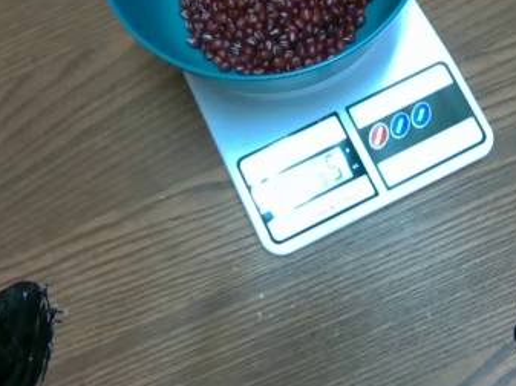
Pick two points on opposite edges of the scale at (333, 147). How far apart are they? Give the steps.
Actual size ≈ 15.1 cm
Edges: (227, 169), (453, 64)
Size in the image = √((453 − 227)² + (169 − 64)²) = 249 px
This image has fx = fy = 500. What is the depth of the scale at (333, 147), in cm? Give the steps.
Distance from the camera = focal length × actual size / size in the image = 500 × 15.1 / 249 = 30.3 cm
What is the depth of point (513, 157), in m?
0.306
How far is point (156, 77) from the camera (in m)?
0.341
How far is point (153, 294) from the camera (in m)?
0.301
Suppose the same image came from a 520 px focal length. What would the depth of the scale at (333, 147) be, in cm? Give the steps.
Distance from the camera = focal length × actual size / size in the image = 520 × 15.1 / 249 = 31.5 cm
